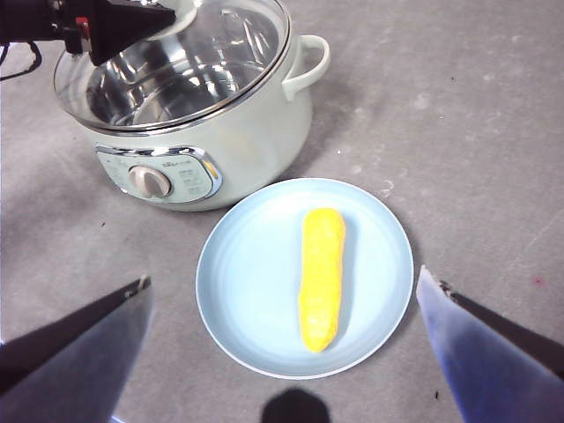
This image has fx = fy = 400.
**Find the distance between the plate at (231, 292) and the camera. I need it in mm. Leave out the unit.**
378

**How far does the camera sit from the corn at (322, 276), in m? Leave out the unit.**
0.339

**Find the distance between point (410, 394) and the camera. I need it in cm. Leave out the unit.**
30.8

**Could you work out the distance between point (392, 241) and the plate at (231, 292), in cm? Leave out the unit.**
16.0

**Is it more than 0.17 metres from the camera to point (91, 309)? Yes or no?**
No

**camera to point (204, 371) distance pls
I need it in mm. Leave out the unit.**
348

